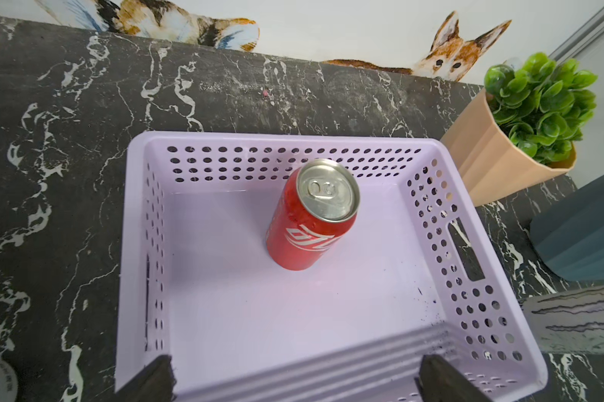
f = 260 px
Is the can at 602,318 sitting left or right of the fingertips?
right
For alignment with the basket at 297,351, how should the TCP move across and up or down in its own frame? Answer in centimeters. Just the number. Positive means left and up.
[+0.4, -13.6]
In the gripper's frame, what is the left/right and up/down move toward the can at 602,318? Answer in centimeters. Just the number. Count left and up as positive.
[-28.9, -9.8]
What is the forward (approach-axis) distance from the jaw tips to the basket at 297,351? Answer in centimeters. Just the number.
11.3
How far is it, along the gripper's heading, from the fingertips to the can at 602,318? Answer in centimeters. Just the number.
11.7
